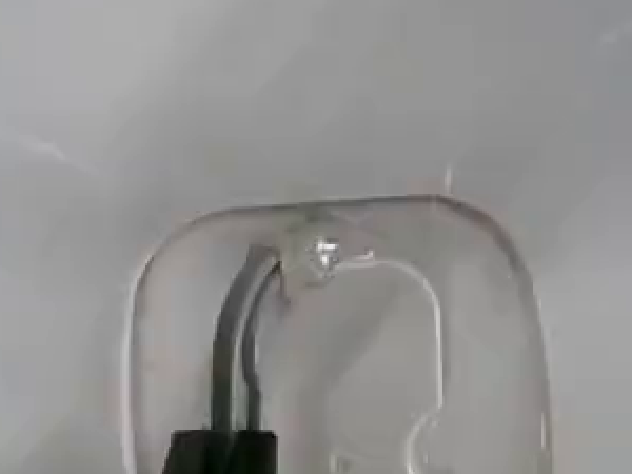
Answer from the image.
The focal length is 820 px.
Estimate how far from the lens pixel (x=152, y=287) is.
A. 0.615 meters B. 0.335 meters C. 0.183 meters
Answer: C.
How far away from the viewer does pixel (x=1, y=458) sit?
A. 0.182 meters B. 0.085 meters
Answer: A.
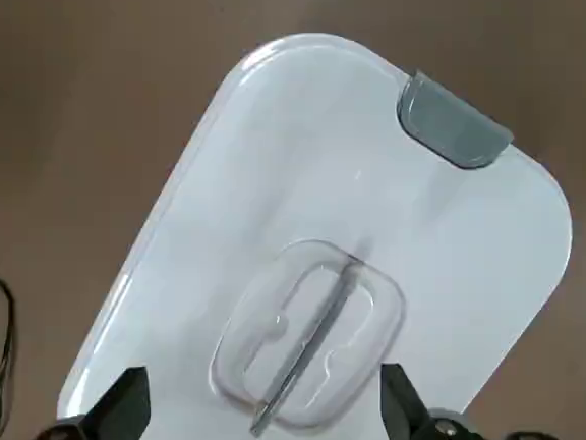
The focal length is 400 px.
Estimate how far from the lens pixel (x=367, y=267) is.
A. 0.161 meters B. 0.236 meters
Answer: B.
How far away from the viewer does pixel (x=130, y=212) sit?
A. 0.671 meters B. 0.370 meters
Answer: B.
